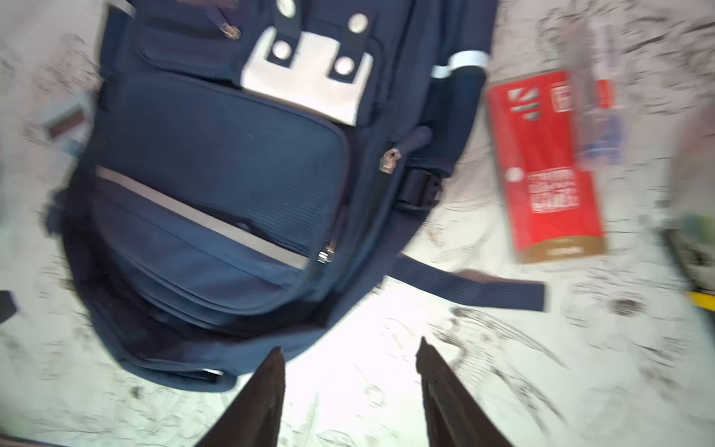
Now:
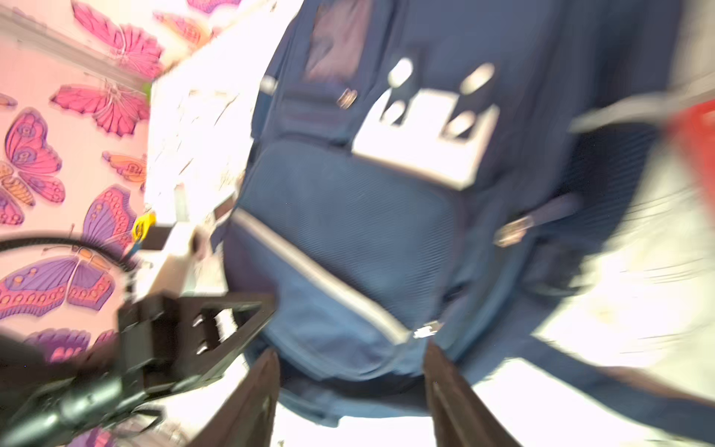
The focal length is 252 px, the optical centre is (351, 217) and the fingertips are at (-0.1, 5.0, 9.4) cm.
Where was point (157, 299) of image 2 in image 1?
out of view
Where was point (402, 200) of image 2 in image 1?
[293, 139]
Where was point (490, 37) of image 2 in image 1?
out of view
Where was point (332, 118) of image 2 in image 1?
[211, 53]
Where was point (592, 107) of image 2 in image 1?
[442, 60]
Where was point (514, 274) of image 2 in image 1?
[392, 197]
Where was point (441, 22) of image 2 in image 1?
out of view
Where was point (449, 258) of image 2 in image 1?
[340, 189]
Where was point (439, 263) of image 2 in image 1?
[331, 195]
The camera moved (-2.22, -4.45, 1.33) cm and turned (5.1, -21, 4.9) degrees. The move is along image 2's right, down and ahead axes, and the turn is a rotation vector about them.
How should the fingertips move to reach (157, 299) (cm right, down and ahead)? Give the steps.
In image 1: out of view, so can't triangulate
Estimated depth ≈ 18.9 cm
Right of the camera ≈ -14.5 cm
Down from the camera ≈ 5.8 cm
Offset = (right, down, depth) - fingertips = (-14.5, 5.8, 18.9) - (-0.1, 5.0, 9.4) = (-14.4, 0.8, 9.5) cm
Between the fingers? no
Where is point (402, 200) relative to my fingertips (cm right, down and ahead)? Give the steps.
In image 1: (293, 139)
Lens distortion: small, but non-square pixels can throw off triangulation
Estimated depth ≈ 18.9 cm
Right of the camera = (x - centre x) × depth / focal length = (402 - 351) × 18.9 / 252 = 3.8 cm
Down from the camera = (y - centre y) × depth / focal length = (200 - 217) × 18.9 / 252 = -1.3 cm
Offset = (right, down, depth) - fingertips = (3.8, -1.3, 18.9) - (-0.1, 5.0, 9.4) = (3.9, -6.3, 9.5) cm
Between the fingers? no
